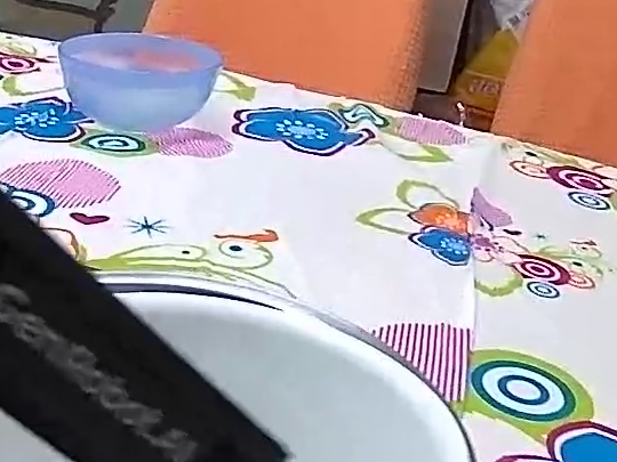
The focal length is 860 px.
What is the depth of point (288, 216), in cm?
41.8
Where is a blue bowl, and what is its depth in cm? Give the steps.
Location: (138, 83)
Endpoints: (65, 78), (213, 86)
Size in the image = √((213 − 65)² + (86 − 78)²) = 148 px
Actual size ≈ 8.5 cm
Distance = focal length × actual size ÷ size in the image = 860 × 8.5 ÷ 148 = 49.4 cm
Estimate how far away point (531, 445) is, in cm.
27.9
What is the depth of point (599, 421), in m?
0.298
